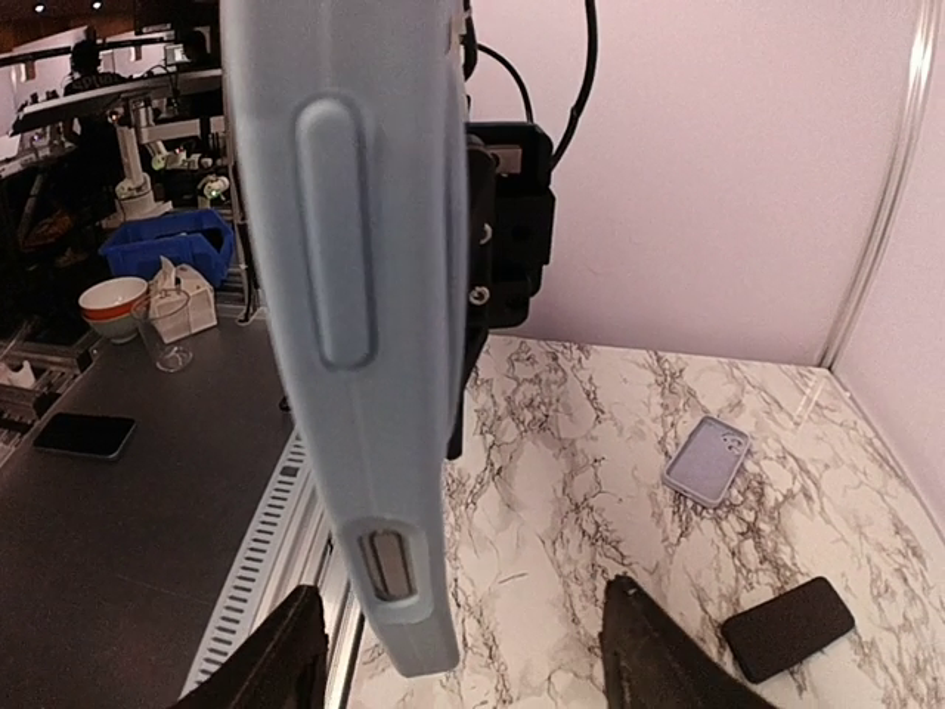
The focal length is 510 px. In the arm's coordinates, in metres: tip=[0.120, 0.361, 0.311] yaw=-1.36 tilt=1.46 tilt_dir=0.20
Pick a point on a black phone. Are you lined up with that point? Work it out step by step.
Black phone: pixel (783, 628)
Where the gripper would land, going straight down: below the picture
Error right in the picture: about 0.323 m
Error up in the picture: about 0.111 m
Picture right, in the arm's axes = (cos(yaw), sin(yaw)) = (cos(-1.36), sin(-1.36)) = (0.209, -0.978)
Picture up, in the arm's axes = (-sin(yaw), cos(yaw)) = (0.978, 0.209)
Move = error right * picture right + error up * picture up = 0.323 * (0.209, -0.978) + 0.111 * (0.978, 0.209) = (0.176, -0.293) m
New position = tip + move = (0.120, 0.361) + (0.176, -0.293) = (0.296, 0.068) m
Length of the move = sqrt(0.176^2 + (-0.293)^2) = 0.342 m
Lined up (within 0.02 m)? 0.342 >= 0.02, so no
